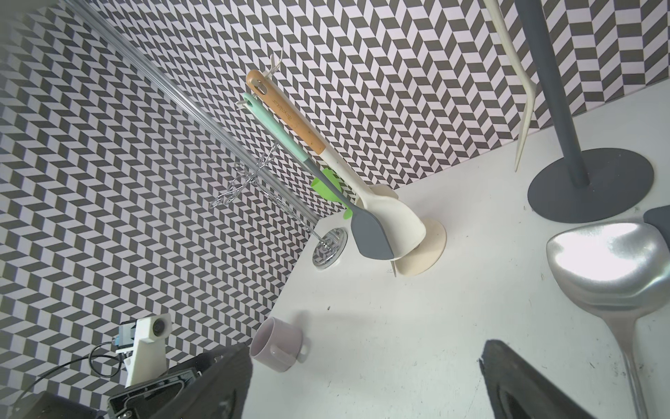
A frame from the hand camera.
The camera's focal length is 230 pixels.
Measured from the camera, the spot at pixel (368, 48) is 48.2 cm away.
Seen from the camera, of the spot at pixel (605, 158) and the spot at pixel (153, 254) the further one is the spot at pixel (153, 254).
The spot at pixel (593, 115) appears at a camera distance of 38.6 cm.
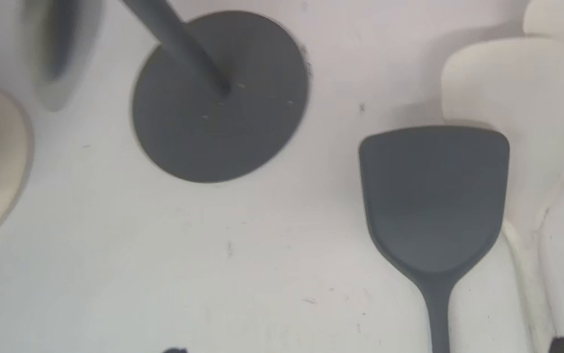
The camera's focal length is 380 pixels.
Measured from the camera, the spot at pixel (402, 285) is 24.5 cm away.
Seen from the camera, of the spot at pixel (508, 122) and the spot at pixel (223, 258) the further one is the spot at pixel (223, 258).
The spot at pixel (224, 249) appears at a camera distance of 27.3 cm.
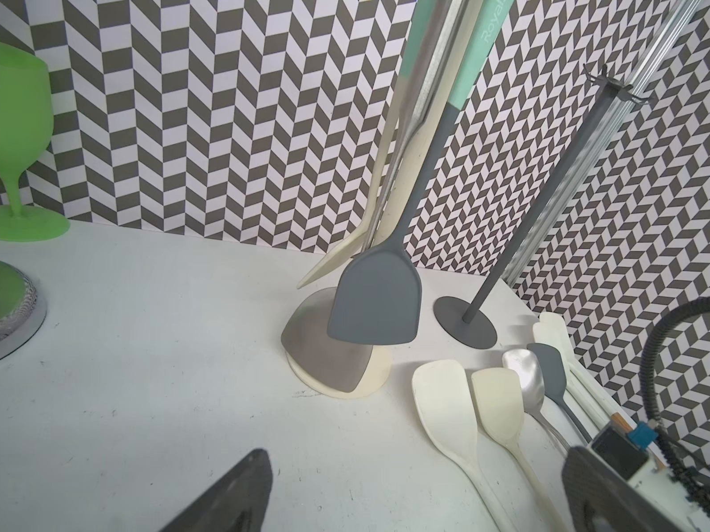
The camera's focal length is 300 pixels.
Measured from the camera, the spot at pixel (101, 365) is 31.5 cm away.
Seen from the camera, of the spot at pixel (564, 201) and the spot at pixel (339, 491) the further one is the spot at pixel (564, 201).
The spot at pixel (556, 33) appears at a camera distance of 50.0 cm.
